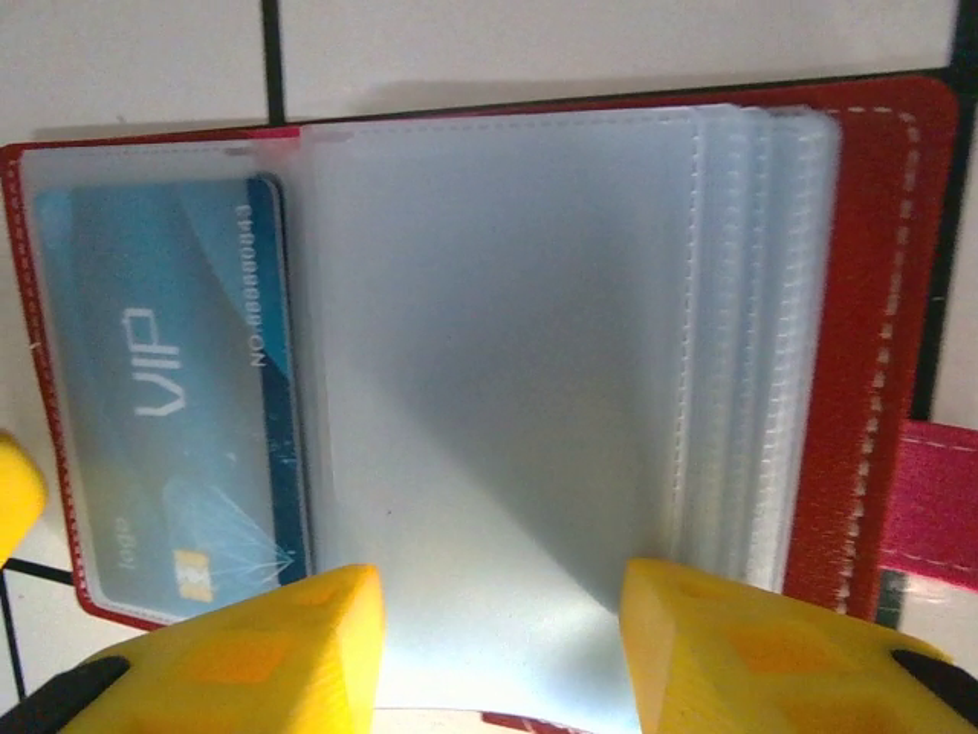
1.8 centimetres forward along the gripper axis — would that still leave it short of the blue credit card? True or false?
true
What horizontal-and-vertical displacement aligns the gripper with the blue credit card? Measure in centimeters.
left by 6.0 centimetres, then up by 4.0 centimetres
